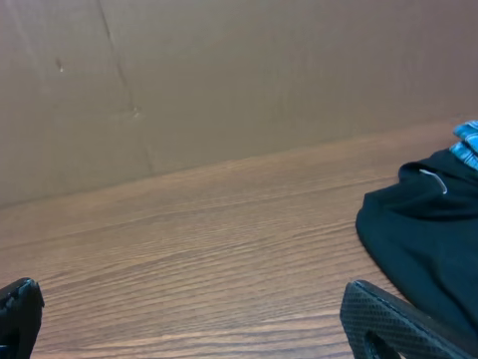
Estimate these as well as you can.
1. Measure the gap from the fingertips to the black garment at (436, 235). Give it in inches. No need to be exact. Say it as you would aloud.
Thirteen inches.
